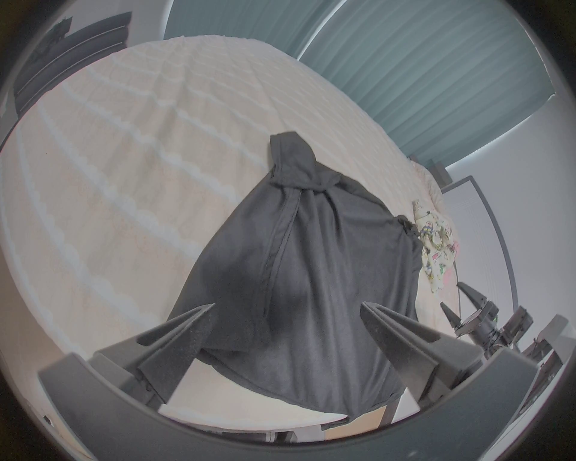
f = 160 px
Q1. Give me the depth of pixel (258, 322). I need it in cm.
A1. 13.1 centimeters.

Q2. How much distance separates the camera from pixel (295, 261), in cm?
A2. 17.7 centimeters.

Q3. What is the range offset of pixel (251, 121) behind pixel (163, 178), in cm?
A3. 9.6 centimeters.

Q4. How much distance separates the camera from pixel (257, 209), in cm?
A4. 17.5 centimeters.

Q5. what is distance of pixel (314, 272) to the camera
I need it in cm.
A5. 18.0 centimeters.

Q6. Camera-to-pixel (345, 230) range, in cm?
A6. 24.0 centimeters.

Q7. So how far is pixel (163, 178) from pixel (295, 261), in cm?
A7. 17.5 centimeters.

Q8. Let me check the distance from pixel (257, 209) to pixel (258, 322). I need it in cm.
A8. 11.9 centimeters.

